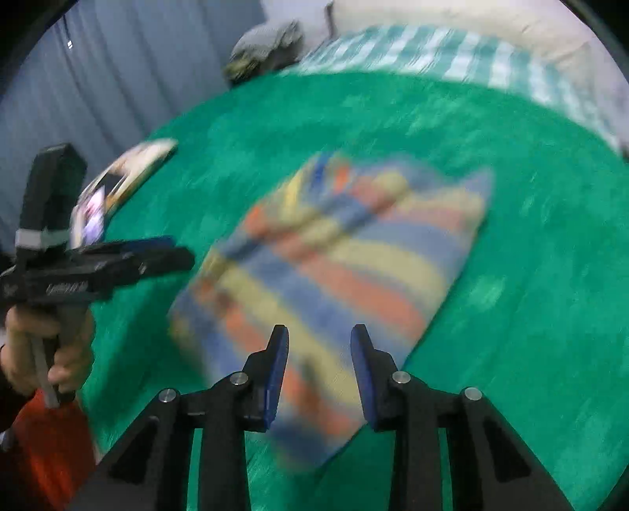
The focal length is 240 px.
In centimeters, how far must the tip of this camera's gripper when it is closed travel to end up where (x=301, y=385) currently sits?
4.0

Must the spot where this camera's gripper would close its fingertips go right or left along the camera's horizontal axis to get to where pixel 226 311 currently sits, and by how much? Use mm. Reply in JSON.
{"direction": "left", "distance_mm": 76}

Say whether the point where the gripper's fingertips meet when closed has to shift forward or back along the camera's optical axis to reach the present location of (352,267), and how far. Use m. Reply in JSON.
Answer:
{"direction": "forward", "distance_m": 0.054}

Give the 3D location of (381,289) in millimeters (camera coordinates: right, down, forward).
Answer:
(44, 13, 167)

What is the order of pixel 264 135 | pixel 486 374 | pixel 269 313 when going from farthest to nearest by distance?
pixel 264 135 > pixel 269 313 > pixel 486 374

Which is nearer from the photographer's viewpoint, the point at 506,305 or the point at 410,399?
the point at 410,399

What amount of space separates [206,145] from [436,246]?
0.487 m

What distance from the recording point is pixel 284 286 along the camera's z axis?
18.7 cm

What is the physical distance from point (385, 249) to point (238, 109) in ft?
2.139

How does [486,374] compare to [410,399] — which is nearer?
[410,399]

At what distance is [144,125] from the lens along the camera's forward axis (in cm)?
123.3

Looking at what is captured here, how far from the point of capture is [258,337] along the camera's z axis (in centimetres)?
16.8

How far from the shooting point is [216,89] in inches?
56.84

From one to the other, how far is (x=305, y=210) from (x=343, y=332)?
0.412 ft

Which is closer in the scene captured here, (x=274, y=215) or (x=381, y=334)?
(x=381, y=334)

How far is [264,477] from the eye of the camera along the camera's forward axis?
0.111 m

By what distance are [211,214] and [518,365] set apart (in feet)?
1.094

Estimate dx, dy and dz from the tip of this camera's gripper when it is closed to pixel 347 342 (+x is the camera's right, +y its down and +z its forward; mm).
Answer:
(18, 10, 23)

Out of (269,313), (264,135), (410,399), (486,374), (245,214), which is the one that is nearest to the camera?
(410,399)

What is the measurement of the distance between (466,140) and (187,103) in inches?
78.70

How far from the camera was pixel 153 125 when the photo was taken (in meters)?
1.284

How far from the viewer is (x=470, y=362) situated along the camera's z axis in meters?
0.128

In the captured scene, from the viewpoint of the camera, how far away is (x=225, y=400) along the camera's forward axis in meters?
0.063

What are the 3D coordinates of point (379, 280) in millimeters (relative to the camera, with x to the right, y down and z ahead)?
(43, 7, 172)

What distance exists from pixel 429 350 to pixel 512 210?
0.166 meters

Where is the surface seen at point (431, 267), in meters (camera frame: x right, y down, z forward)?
(0.083, -0.002, 0.167)

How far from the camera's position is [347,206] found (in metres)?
0.219
